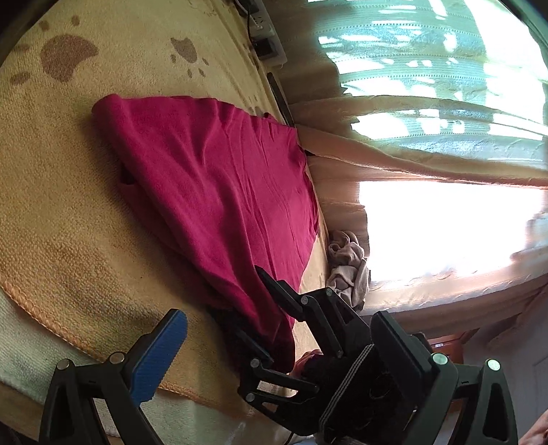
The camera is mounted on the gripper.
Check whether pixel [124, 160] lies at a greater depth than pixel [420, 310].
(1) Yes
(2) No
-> (2)
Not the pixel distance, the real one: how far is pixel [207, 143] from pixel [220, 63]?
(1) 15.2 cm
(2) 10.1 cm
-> (1)
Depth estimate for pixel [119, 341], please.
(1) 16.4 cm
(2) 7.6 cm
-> (2)
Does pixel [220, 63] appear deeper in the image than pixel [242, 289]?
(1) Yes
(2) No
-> (1)
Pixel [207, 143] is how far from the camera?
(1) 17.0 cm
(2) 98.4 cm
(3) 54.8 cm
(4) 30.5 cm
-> (1)
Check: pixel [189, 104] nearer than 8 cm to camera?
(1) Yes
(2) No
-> (2)
